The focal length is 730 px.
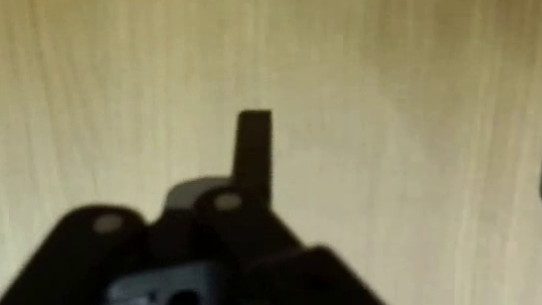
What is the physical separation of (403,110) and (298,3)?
0.146 ft

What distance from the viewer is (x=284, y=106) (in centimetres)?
22.6

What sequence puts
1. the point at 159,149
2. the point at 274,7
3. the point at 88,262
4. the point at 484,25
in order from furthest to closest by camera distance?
the point at 159,149, the point at 274,7, the point at 484,25, the point at 88,262

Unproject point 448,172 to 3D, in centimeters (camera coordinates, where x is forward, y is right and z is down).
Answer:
(21.1, 5.1, 0.5)

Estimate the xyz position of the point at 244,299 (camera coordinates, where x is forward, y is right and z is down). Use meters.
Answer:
(0.099, -0.004, 0.019)

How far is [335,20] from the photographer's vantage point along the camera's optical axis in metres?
0.212

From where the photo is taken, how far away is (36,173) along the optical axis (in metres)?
0.272

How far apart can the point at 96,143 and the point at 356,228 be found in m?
0.096

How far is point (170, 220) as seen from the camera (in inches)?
4.94

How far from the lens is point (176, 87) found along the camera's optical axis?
0.784 ft

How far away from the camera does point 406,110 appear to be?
0.693 ft

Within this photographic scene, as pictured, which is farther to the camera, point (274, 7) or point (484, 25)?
point (274, 7)

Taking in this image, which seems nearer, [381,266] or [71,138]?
[381,266]

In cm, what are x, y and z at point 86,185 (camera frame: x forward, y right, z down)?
(26.4, -6.6, 1.1)

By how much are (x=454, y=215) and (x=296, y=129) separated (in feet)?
0.175

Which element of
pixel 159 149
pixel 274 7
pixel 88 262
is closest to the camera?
pixel 88 262

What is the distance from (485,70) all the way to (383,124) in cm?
3.4

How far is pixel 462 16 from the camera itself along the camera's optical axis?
19.8 centimetres

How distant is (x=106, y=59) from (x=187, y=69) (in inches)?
1.22

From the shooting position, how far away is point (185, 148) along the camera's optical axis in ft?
0.801

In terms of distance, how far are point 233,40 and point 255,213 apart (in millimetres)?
116

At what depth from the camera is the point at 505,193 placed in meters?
0.207

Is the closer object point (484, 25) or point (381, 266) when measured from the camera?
point (484, 25)
